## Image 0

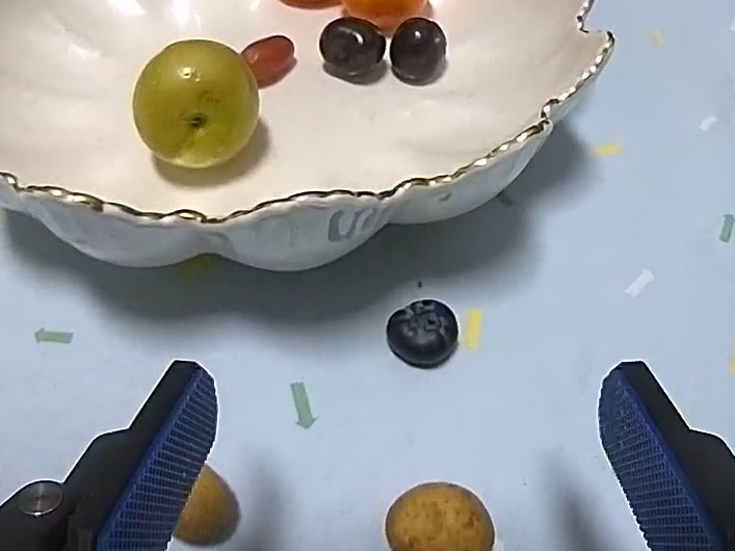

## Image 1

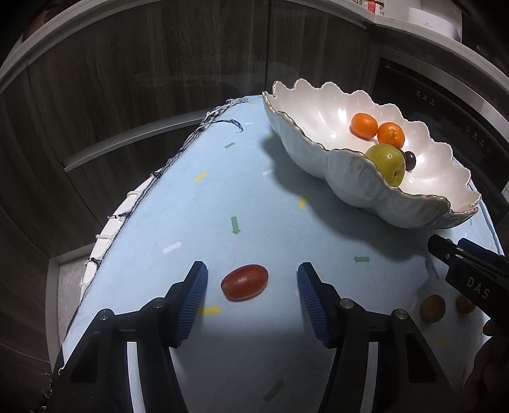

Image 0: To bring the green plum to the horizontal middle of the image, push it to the right.
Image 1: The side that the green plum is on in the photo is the right.
